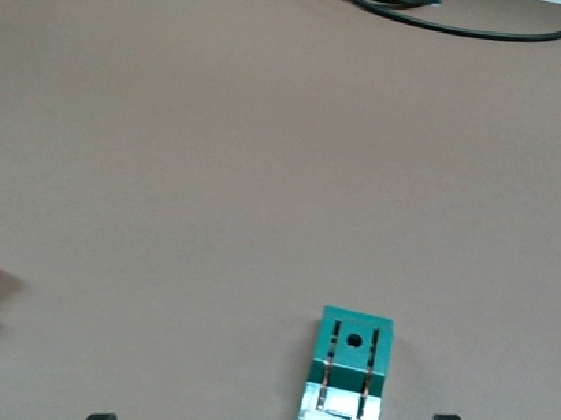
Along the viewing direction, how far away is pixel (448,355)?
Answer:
0.32 metres
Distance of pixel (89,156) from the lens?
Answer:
0.42 metres
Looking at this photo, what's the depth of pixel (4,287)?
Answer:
0.36 metres
